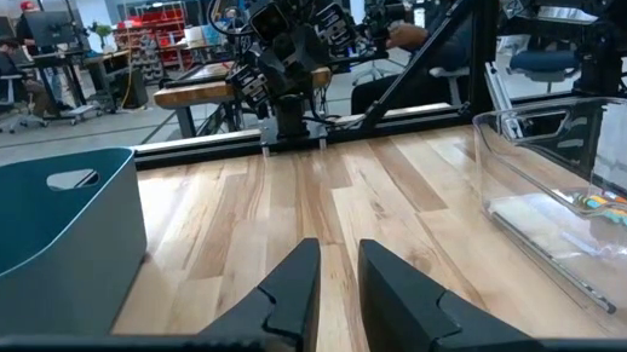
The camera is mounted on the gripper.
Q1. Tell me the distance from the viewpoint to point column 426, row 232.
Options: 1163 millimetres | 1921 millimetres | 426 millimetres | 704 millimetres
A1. 426 millimetres

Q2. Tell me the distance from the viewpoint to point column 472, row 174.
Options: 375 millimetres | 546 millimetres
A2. 546 millimetres

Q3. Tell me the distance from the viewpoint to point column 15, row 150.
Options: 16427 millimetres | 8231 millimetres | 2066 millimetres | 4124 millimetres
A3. 4124 millimetres

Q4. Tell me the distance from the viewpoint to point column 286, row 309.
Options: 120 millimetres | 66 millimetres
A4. 66 millimetres

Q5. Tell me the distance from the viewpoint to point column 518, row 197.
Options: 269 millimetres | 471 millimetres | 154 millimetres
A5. 471 millimetres

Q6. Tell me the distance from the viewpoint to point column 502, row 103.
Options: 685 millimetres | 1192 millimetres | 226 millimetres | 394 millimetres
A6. 685 millimetres

